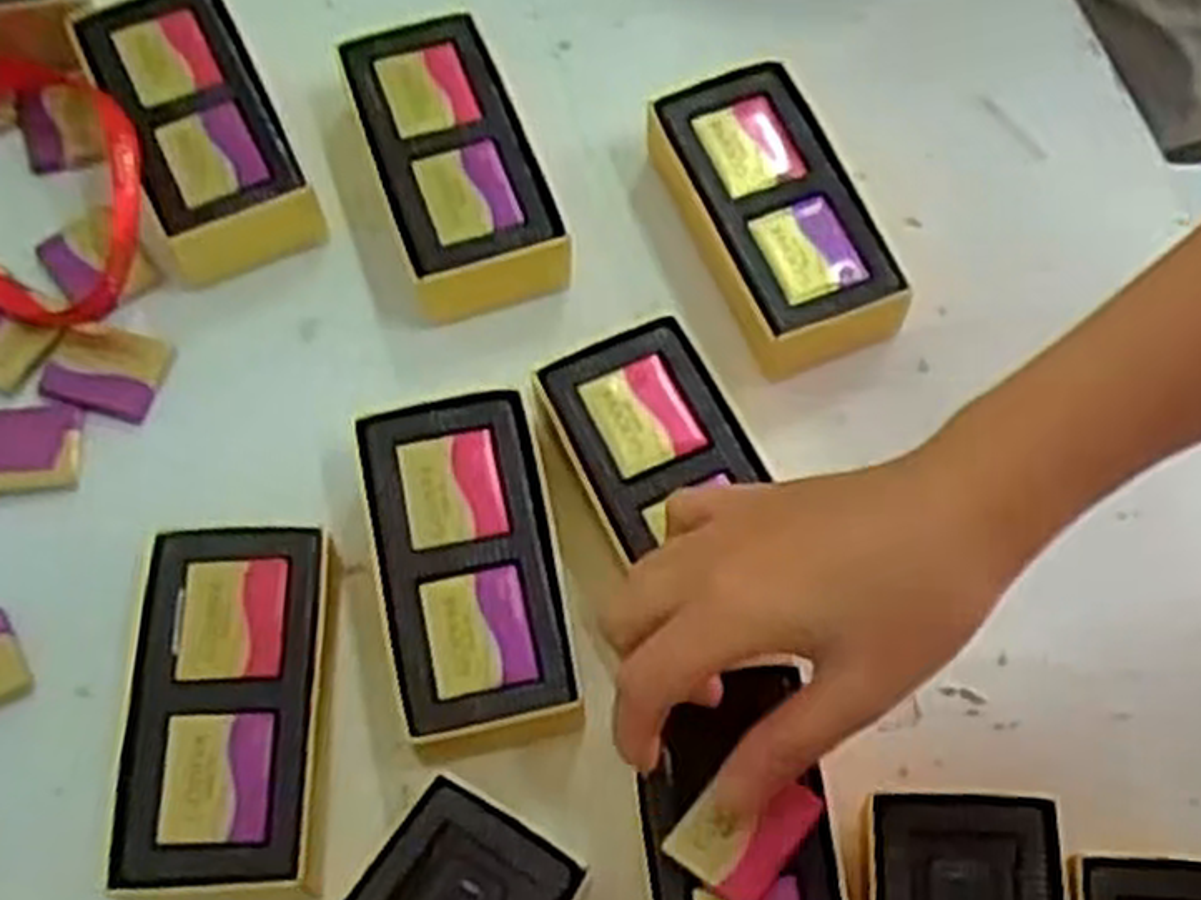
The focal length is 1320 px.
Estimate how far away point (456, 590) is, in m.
0.42
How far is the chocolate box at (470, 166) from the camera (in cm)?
49.5
